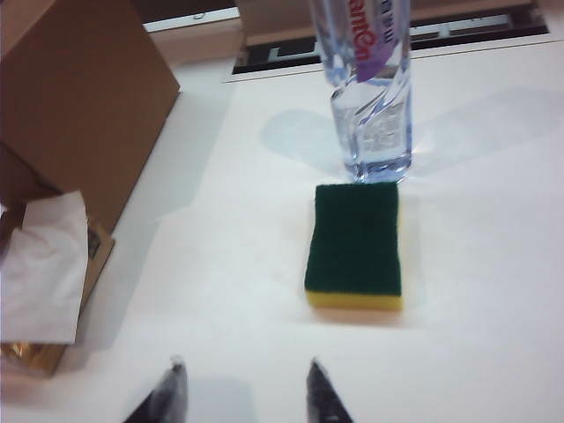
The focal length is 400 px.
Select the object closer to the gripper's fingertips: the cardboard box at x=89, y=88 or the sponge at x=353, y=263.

the sponge

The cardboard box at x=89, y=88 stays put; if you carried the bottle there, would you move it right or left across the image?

left

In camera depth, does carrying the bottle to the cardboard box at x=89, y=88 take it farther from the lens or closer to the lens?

farther

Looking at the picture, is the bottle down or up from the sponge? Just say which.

up

